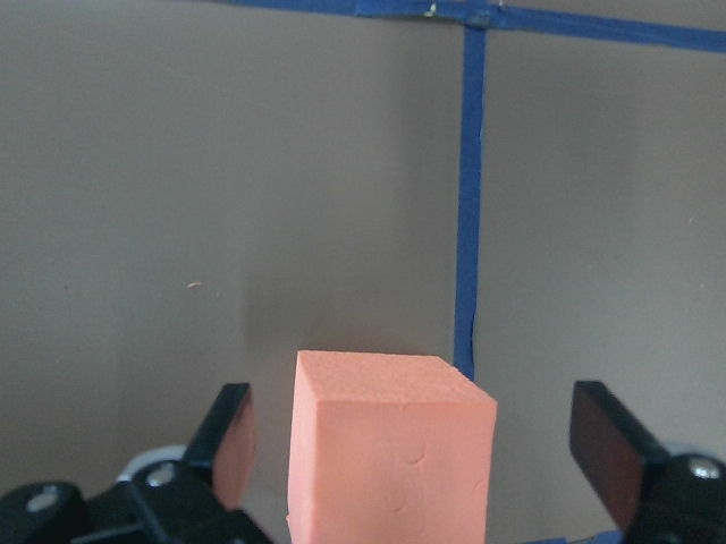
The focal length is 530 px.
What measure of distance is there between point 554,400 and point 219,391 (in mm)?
146

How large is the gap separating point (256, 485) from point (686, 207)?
0.228 metres

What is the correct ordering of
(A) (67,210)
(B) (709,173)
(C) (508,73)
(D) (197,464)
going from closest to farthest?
(D) (197,464)
(A) (67,210)
(C) (508,73)
(B) (709,173)

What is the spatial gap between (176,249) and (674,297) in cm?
22.2

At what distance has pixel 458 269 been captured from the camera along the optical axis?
22.5cm

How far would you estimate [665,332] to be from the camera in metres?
0.249

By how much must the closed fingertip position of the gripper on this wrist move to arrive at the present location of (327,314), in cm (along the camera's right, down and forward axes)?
(-3.0, -2.1, 5.5)

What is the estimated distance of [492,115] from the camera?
22.4 cm

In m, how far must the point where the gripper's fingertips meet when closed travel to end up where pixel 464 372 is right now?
0.075

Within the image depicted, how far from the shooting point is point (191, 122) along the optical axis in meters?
0.198

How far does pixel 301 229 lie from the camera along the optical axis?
0.688 ft

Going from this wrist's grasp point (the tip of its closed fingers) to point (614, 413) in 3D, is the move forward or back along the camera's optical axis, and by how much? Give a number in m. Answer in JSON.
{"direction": "back", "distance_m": 0.034}

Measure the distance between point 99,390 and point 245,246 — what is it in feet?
0.250

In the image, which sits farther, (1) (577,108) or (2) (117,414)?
(1) (577,108)

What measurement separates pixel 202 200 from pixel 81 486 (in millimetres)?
117

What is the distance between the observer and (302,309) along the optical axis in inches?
8.35

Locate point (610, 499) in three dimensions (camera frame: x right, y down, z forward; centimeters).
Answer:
(5.4, 5.2, 12.0)

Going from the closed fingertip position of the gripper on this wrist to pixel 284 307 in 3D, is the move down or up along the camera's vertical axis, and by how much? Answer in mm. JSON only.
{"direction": "up", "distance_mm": 24}

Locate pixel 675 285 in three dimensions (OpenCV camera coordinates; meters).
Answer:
(0.142, 0.007, 0.249)

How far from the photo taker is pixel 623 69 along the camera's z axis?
0.770ft

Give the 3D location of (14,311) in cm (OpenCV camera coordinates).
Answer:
(-12.9, 1.5, 19.0)

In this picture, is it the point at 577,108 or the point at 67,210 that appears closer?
the point at 67,210

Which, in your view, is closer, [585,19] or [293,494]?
[293,494]

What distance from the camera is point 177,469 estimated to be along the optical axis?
0.105 meters

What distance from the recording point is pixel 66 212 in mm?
192

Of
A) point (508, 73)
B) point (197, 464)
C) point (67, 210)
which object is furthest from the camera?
point (508, 73)

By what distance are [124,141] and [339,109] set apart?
81 millimetres
